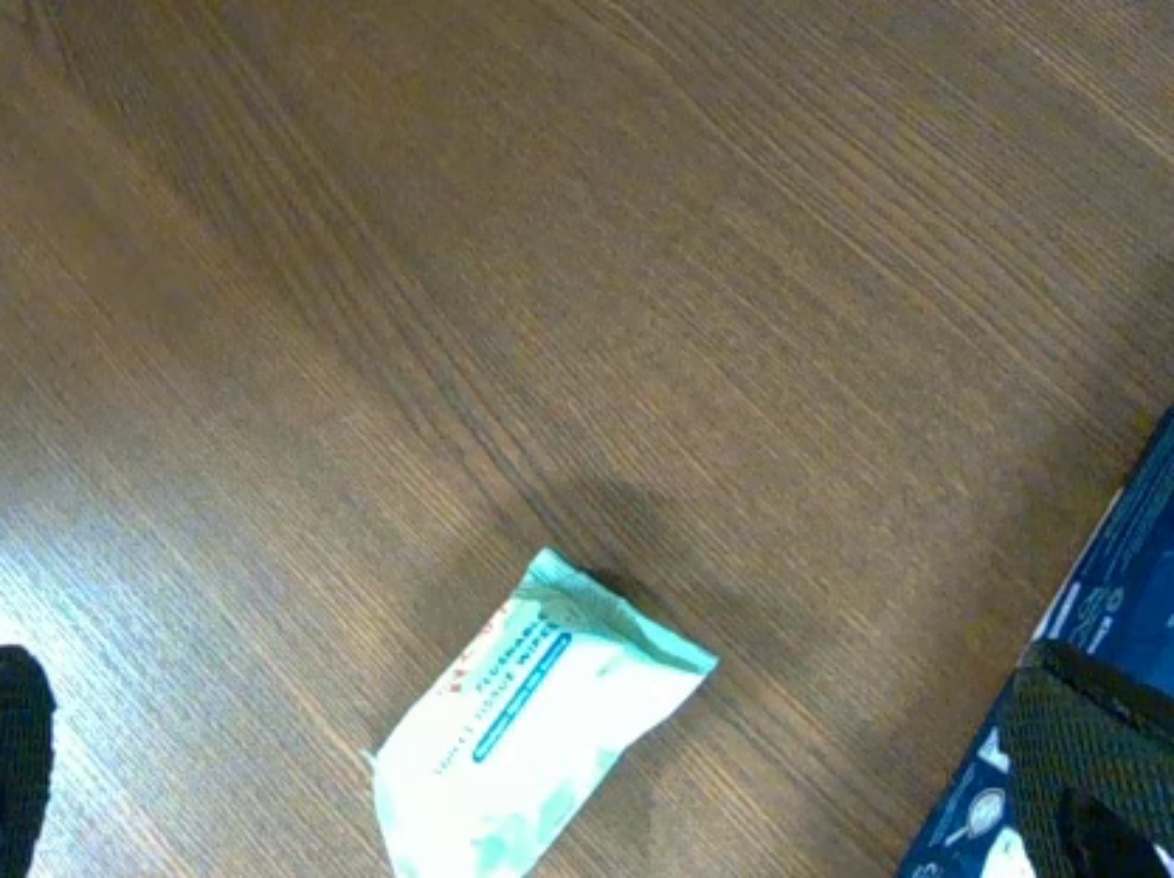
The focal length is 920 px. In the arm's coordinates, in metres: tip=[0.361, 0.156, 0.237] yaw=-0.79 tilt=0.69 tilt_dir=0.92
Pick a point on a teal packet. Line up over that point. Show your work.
Teal packet: at (570, 676)
Where the gripper would land: (627, 621)
Offset right in the picture ≈ -0.018 m
Offset up in the picture ≈ -0.017 m
Picture right, in the arm's axes = (cos(yaw), sin(yaw)) = (cos(-0.79), sin(-0.79)) = (0.704, -0.710)
Picture up, in the arm's axes = (-sin(yaw), cos(yaw)) = (0.710, 0.704)
Move = offset right · picture right + offset up · picture up = -0.018 · (0.704, -0.710) + (-0.017) · (0.710, 0.704) = (-0.025, 0.001) m
Goal = tip + move = (0.361, 0.156) + (-0.025, 0.001) = (0.336, 0.157) m
Length of the move = √((-0.025)² + 0.001²) = 0.025 m
Lined up before the move (within 0.02 m)? 0.025 ≥ 0.02, so no
